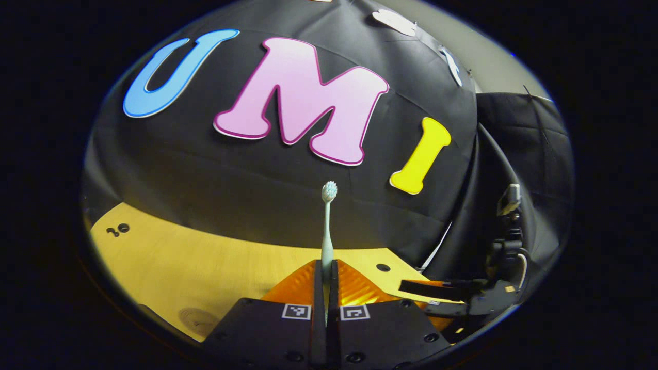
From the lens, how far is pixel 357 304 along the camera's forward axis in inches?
2.68

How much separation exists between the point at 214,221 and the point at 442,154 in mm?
821

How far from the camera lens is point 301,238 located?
1.563 ft

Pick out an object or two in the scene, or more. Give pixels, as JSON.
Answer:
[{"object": "toothbrush", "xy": [328, 227]}]

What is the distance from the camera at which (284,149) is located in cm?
35.9

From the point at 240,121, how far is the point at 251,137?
49 millimetres

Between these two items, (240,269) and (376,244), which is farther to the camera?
(376,244)

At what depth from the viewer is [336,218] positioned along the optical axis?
0.48 m

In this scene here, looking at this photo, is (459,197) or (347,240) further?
(459,197)

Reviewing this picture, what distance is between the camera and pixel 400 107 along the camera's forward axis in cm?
41.6

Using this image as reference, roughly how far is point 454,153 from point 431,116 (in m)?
0.24

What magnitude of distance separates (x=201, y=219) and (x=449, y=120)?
3.073 ft

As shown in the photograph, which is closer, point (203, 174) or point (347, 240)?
point (203, 174)

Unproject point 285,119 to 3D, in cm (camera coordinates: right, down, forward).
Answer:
(-9.4, -16.3, 32.8)

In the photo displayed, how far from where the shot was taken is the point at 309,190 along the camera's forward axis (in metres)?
0.42

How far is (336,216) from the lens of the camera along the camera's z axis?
479mm

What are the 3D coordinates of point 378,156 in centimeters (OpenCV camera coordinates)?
(14.3, -9.6, 45.7)

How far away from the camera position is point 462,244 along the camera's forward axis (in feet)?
2.01
